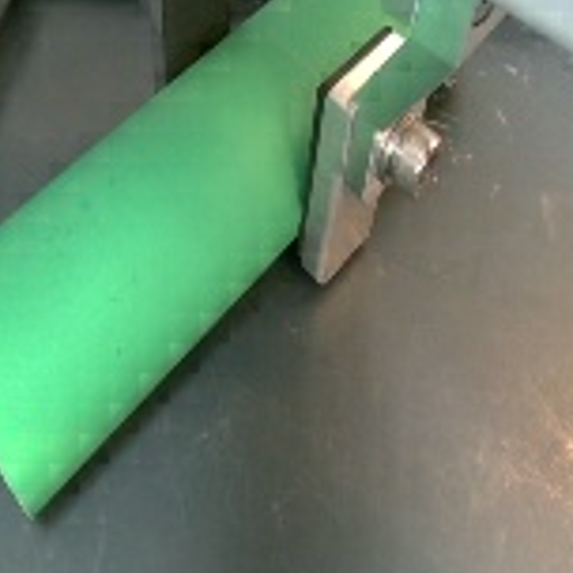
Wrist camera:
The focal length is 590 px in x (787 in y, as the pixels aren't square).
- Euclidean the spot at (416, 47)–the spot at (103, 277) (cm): 7
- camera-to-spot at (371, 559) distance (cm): 11
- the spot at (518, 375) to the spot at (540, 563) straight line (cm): 3
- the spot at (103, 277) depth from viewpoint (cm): 12
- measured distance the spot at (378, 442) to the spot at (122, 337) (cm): 6
